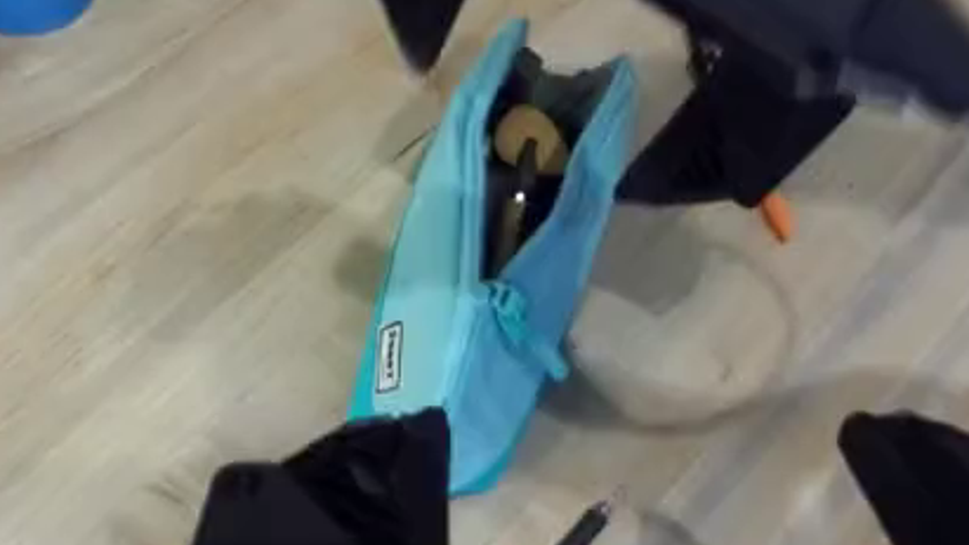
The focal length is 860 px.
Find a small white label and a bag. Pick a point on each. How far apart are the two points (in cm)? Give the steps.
Small white label: pixel (390, 338), depth ≈ 39.1 cm
Bag: pixel (477, 303), depth ≈ 34.2 cm
Gap across the image ≈ 4.0 cm
Depth gap = 39.1 - 34.2 = 4.9 cm
Distance = √(gap across the image² + depth gap²) = √(4.0² + 4.9²) = 6.3 cm
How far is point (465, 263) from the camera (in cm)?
35.1
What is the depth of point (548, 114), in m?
0.46
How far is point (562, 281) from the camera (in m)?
0.39
